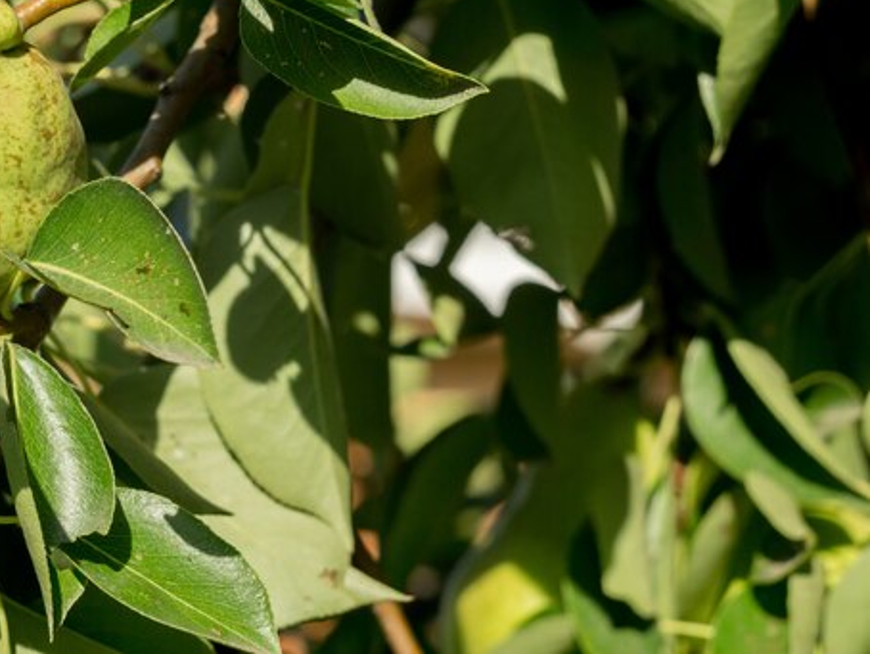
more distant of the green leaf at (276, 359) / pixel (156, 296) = green leaf at (276, 359)
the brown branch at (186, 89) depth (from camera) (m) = 0.685
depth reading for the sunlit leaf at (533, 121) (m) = 0.720
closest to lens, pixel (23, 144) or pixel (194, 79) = pixel (23, 144)
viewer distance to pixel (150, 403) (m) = 0.699
